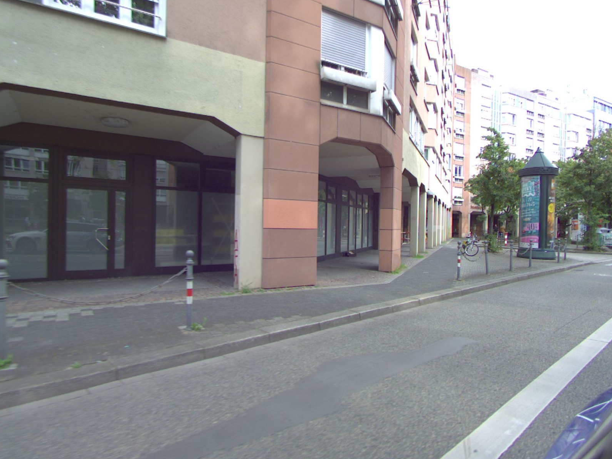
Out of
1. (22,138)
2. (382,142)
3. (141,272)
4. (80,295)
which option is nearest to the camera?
(80,295)

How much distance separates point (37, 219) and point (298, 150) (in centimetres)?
596

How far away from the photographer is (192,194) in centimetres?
999

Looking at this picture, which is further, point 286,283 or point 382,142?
point 382,142

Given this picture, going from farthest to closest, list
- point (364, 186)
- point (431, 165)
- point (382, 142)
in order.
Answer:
point (431, 165) > point (364, 186) > point (382, 142)

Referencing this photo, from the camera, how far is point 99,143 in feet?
28.5

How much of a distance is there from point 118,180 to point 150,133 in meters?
1.36

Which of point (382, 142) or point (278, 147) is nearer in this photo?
point (278, 147)

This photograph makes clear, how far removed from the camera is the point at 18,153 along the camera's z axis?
930cm

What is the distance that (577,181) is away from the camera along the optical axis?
27207 millimetres

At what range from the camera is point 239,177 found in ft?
25.9

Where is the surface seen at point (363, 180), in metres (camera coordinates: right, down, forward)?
(2.66, -2.22, 18.12)

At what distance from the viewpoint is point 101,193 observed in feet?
28.9

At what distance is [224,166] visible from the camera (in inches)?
411

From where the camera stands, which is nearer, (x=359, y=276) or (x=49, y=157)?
(x=49, y=157)

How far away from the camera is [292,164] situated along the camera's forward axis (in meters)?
8.32

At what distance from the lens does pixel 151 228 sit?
939cm

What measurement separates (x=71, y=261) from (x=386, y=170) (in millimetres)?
8764

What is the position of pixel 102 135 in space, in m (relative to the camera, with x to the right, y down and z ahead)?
(-4.81, -2.15, 8.74)

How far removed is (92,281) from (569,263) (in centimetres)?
1795

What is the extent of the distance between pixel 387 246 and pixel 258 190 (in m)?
5.22

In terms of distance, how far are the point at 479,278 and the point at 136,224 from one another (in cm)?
926

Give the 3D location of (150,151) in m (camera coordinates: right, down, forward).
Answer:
(-3.89, -1.88, 9.29)
